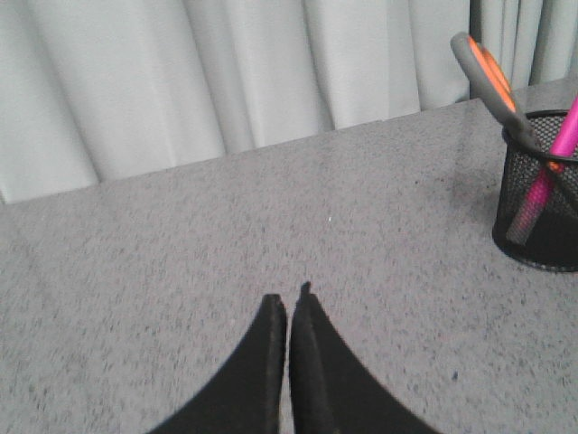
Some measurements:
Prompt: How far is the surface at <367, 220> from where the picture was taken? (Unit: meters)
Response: Around 0.419 meters.

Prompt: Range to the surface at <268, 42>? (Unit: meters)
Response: That's 0.517 meters.

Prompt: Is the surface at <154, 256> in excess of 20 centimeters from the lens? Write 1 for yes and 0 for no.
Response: 1

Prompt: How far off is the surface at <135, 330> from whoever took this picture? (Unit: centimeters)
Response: That's 33.2 centimeters.

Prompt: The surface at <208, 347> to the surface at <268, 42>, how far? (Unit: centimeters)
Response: 35.3 centimeters

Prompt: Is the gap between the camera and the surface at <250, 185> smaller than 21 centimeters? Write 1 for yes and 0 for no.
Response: 0

